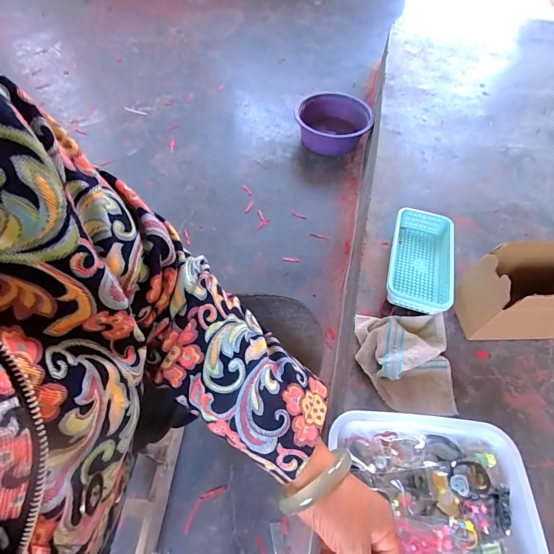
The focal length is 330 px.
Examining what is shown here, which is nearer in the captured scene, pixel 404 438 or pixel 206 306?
pixel 206 306

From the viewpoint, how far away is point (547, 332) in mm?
661

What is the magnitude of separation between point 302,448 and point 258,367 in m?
0.08

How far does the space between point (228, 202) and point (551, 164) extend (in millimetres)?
994

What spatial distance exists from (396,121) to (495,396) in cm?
85.5

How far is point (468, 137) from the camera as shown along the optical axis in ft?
3.43

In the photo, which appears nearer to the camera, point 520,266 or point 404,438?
point 404,438

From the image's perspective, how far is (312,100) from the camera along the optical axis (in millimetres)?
1278

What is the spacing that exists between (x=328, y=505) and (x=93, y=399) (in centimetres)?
19.7

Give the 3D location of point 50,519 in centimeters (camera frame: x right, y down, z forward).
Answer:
(-12.5, 13.3, 18.4)

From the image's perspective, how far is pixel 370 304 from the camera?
0.73m

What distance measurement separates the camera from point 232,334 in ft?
1.03

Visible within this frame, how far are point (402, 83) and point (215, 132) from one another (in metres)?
0.73

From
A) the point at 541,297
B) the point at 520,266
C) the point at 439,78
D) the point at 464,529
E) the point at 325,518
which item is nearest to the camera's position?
the point at 325,518

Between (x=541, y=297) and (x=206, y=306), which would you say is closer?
(x=206, y=306)

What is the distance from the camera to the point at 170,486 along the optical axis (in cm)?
68.7

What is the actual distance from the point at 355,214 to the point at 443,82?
0.59 metres

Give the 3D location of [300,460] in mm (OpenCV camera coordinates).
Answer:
(19, 152, 277)

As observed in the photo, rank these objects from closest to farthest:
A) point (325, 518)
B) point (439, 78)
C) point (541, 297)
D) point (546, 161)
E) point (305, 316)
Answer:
point (325, 518) → point (305, 316) → point (541, 297) → point (546, 161) → point (439, 78)

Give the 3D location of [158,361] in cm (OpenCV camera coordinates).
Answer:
(-11.0, 7.9, 31.1)

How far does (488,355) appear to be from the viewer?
2.183ft

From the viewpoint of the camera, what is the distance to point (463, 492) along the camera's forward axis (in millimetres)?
483

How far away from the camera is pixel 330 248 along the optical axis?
1043 mm
